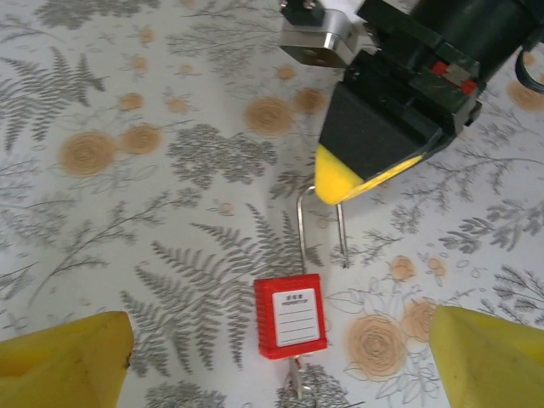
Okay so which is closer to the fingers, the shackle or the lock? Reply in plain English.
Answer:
Relative to the fingertips, the closer of the shackle and the lock is the lock.
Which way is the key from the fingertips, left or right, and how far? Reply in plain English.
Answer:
The side offset from the fingertips to the key works out to 0.5 in to the right.
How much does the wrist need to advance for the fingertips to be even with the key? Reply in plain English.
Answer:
The key lies ahead of the gripper tips, along the gripper axis, by 2.7 in.
